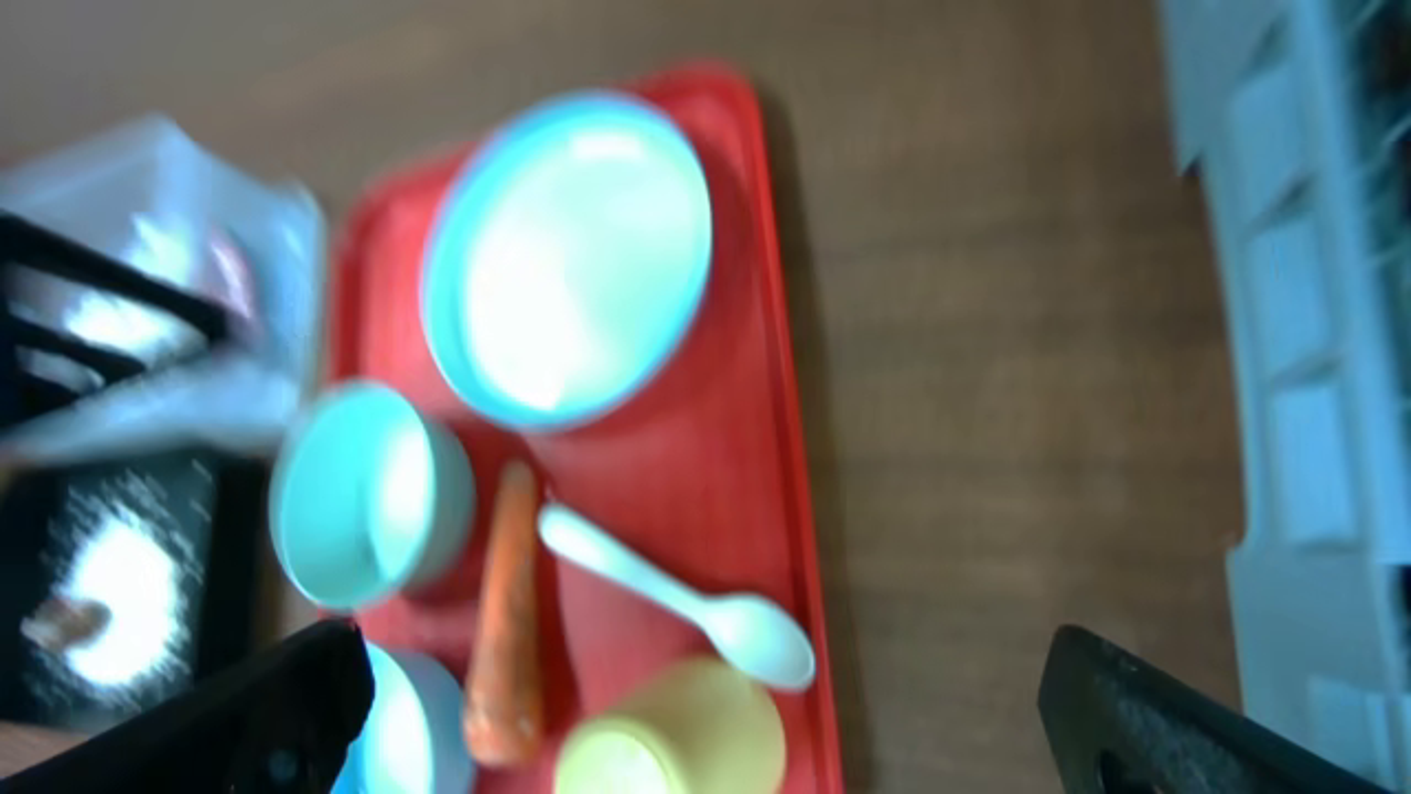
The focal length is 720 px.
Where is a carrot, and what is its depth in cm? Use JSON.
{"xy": [501, 720], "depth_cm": 32.8}
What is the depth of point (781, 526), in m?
0.328
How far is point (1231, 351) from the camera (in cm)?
27.4
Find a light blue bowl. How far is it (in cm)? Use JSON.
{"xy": [565, 274], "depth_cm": 40.4}
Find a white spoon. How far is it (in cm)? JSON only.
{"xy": [752, 629], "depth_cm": 31.2}
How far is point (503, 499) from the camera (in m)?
0.371
